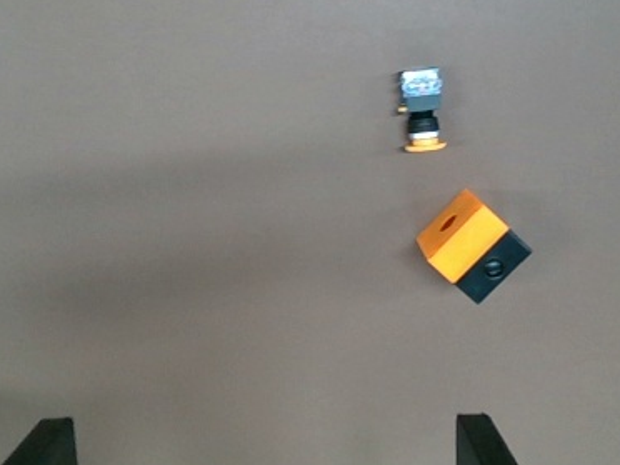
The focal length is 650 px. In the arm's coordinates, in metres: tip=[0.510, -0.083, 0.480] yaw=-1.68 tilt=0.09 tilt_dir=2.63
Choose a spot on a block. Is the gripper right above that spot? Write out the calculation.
Block: pixel (465, 244)
Spot straight below the gripper: (310, 155)
Error right in the image ~ 0.140 m
Error up in the image ~ -0.071 m
Image right, in the arm's axes = (cos(yaw), sin(yaw)) = (cos(-1.68), sin(-1.68)) = (-0.109, -0.994)
Image up, in the arm's axes = (-sin(yaw), cos(yaw)) = (0.994, -0.109)
Move = error right * image right + error up * image up = 0.140 * (-0.109, -0.994) + (-0.071) * (0.994, -0.109) = (-0.086, -0.131) m
Target = tip + move = (0.510, -0.083) + (-0.086, -0.131) = (0.424, -0.214) m
Length of the move = sqrt((-0.086)**2 + (-0.131)**2) = 0.157 m
Lined up (within 0.02 m)? 0.157 >= 0.02, so no
